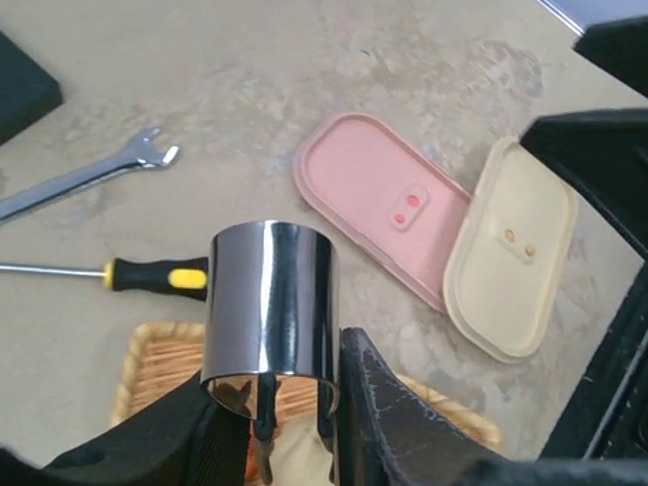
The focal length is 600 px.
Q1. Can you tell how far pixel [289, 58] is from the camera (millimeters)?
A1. Its depth is about 501 millimeters.

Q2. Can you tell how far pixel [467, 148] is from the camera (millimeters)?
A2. Its depth is about 513 millimeters.

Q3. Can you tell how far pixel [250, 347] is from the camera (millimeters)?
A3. Its depth is about 101 millimeters.

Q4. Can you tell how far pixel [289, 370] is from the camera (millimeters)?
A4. Its depth is about 101 millimeters.

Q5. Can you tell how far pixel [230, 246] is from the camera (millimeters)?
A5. Its depth is about 112 millimeters.

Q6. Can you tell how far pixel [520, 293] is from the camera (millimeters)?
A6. Its depth is about 457 millimeters.

